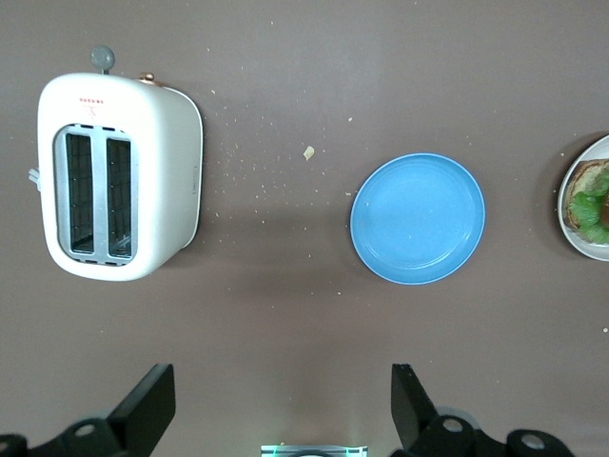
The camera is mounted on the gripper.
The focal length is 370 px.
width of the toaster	0.19 meters
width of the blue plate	0.20 meters
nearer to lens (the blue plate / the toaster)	the toaster
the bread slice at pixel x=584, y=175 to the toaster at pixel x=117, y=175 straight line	0.61 meters
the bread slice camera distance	0.52 meters
